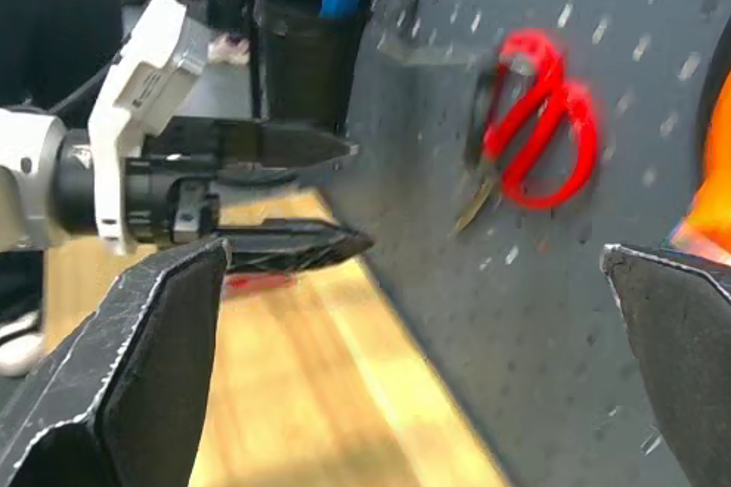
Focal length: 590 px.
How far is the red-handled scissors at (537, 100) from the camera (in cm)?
32.2
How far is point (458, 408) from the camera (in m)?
0.449
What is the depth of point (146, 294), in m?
0.075
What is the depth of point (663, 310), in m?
0.089
